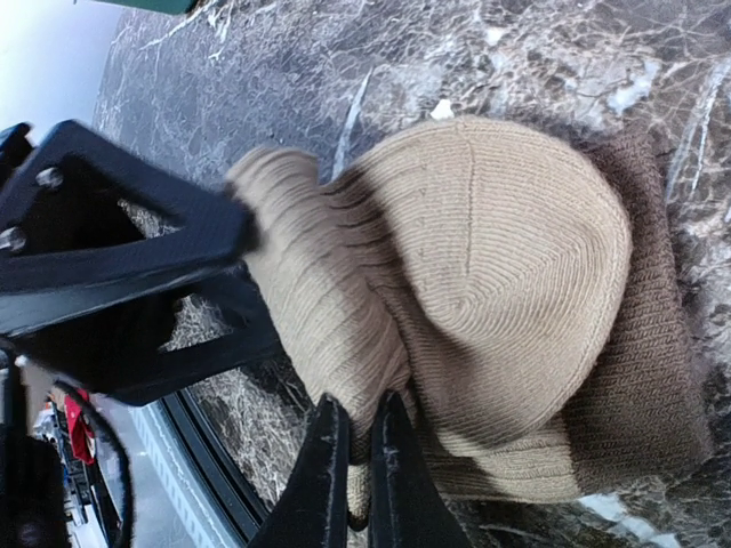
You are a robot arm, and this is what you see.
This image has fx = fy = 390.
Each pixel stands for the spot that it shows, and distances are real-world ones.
Euclidean the point at (635, 82)–the point at (86, 532) ... 111.8 cm.
the point at (86, 532) z-depth ... 64.0 cm.
the point at (185, 490) to the point at (142, 515) dist ... 21.3 cm.
camera range to the point at (185, 490) ... 22.0 cm.
sensor-to-point at (434, 136) distance ... 8.2 cm.
the point at (635, 82) camera distance ... 6.0 cm.
